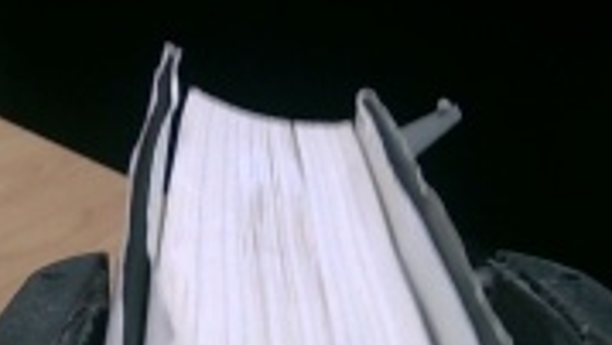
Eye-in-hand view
### In this picture, how far from the camera is the spot at pixel <111, 128>? Tell me briefly.
The camera is 55 inches from the spot at pixel <111, 128>.

### Need depth of the spot at pixel <25, 145> from the camera. Tell me briefly.
Its depth is about 22 inches.

### Quick one: depth of the spot at pixel <241, 29>? Tell me briefly.
Roughly 44 inches from the viewpoint.

### what depth is the spot at pixel <124, 52> at
Tell me briefly.
Roughly 52 inches from the viewpoint.

### I need to know: is the spot at pixel <70, 42> nearer the camera than the spot at pixel <545, 158> is?
no

### Less than 50 inches from the camera: is that where the spot at pixel <593, 182> is?
yes

